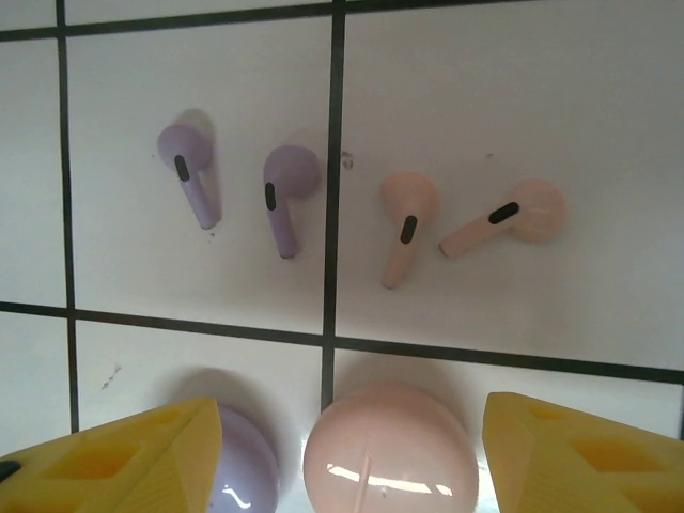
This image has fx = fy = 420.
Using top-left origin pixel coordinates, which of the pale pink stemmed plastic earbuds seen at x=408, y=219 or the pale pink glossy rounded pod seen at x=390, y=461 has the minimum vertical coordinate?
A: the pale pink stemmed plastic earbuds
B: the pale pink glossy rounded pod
A
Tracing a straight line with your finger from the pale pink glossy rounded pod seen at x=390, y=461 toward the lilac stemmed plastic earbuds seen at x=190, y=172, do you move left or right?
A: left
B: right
A
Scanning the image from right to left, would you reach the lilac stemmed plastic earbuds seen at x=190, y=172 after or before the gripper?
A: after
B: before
A
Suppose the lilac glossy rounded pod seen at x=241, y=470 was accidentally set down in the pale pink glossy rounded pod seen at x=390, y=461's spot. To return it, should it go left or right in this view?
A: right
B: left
B
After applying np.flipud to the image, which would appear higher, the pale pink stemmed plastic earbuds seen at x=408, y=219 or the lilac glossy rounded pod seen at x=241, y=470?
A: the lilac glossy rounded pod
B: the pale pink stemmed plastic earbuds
A
